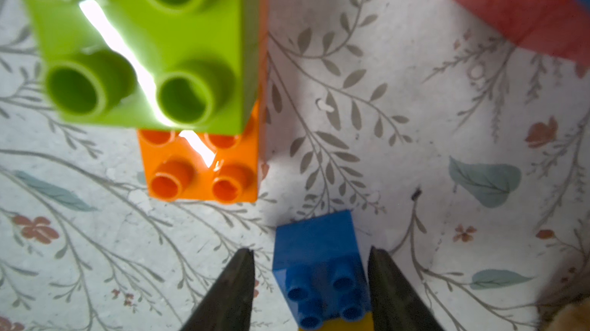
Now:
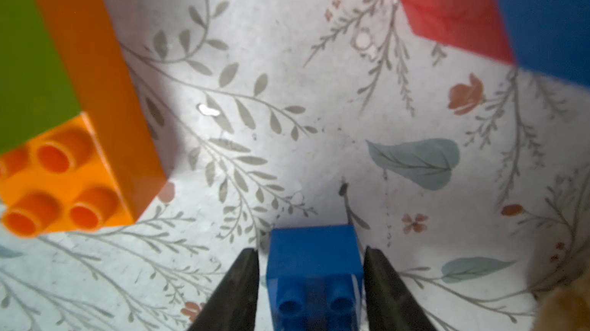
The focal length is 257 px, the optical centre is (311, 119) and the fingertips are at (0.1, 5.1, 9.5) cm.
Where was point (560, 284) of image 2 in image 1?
[569, 302]
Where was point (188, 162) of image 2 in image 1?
[290, 149]
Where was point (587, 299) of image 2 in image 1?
out of view
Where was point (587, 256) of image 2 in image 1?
out of view
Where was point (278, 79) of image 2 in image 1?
[395, 91]
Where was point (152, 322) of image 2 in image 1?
[199, 291]
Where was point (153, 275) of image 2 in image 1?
[217, 248]
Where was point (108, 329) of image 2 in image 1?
[154, 292]
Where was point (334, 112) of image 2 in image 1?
[432, 127]
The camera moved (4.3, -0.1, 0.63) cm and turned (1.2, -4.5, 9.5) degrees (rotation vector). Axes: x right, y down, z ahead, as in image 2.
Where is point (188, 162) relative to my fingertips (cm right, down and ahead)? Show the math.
In image 1: (290, 149)
Lens distortion: small
Without the rotation = (290, 149) rotated by (-1.2, 4.5, -9.5) degrees = (316, 156)
Parallax in x = 316 - 188 = 128 px
Pixels from centre = 316 - 311 = 5 px
Depth = (focal length × move right - pixels from centre × move ahead) / parallax = (257 × 4.3 - 5 × 0.63) / 128 = (1105.1 - 3.15) / 128 = 1101.95 / 128 = 8.6 cm
Right of the camera = (x - centre x) × depth / focal length = (188 - 311) × 8.6 / 257 = -4.1 cm
Down from the camera = (y - centre y) × depth / focal length = (162 - 119) × 8.6 / 257 = 1.4 cm
Offset = (right, down, depth) - fingertips = (-4.1, 1.4, 8.6) - (0.1, 5.1, 9.5) = (-4.2, -3.7, -0.9) cm
Would closing now pinch that exact spot? no
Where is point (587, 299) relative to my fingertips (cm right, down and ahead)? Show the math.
In image 1: out of view, so can't triangulate
Depth by eye ≈ 8.1 cm
Right of the camera ≈ 8.8 cm
Down from the camera ≈ 5.4 cm
Offset = (right, down, depth) - fingertips = (8.8, 5.4, 8.1) - (0.1, 5.1, 9.5) = (8.7, 0.3, -1.4) cm
Would closing now pinch that exact spot? no
